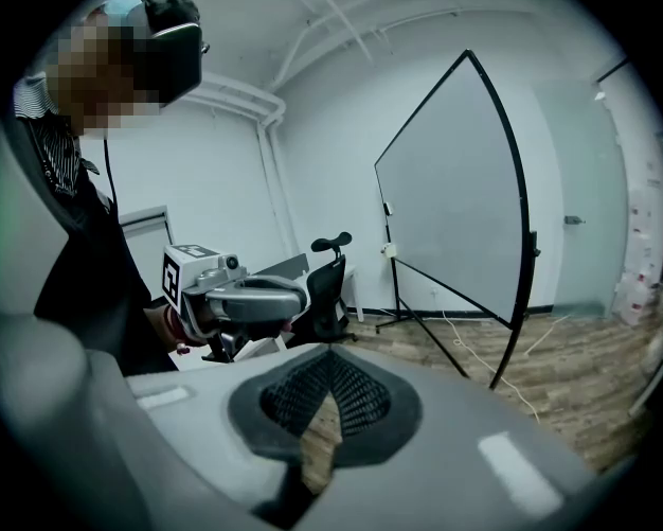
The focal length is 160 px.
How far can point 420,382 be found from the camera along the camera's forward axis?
0.061 metres

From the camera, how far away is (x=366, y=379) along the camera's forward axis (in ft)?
0.233

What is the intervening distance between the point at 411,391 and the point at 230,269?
0.200 meters

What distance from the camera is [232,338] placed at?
14.9cm

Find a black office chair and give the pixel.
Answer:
(327,279)

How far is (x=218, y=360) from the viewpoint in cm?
15.7

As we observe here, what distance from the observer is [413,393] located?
55 millimetres

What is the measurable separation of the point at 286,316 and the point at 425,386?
11.2cm

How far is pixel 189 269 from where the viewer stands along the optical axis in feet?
0.412

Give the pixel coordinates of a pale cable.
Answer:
[484, 361]

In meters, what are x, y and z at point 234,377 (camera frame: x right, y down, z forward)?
(-0.045, 0.053, 0.059)

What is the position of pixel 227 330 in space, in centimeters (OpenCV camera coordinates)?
(-11.3, 7.1, 14.9)

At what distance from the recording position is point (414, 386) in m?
0.059

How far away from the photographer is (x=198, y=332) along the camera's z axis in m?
0.127
